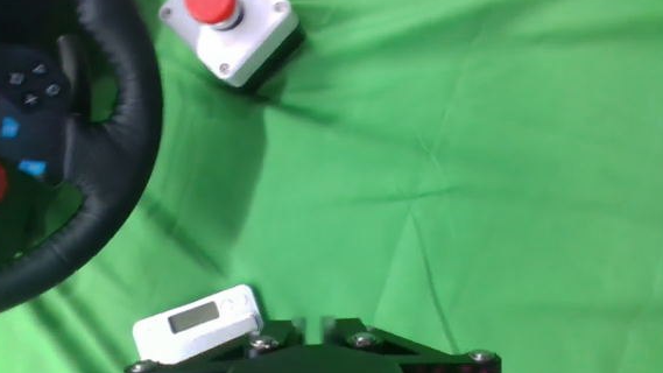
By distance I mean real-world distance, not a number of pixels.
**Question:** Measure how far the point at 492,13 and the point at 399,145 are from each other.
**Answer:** Approximately 0.123 m

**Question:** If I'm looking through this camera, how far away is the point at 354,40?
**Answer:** Approximately 0.419 m

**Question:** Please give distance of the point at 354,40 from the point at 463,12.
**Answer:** Approximately 0.086 m

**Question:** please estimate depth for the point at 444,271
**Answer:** Approximately 0.412 m

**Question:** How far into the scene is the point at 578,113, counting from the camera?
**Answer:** Approximately 0.401 m

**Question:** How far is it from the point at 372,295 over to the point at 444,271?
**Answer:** Approximately 0.060 m

